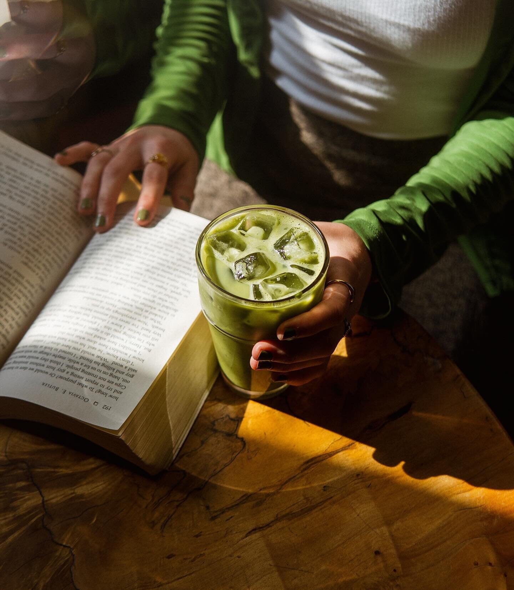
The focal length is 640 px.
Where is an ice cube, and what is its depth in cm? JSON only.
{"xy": [297, 246], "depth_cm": 43.0}
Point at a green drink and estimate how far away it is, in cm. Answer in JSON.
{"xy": [256, 285], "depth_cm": 41.2}
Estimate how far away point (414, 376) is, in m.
0.500
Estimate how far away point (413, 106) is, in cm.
61.0
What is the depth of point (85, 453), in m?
0.456
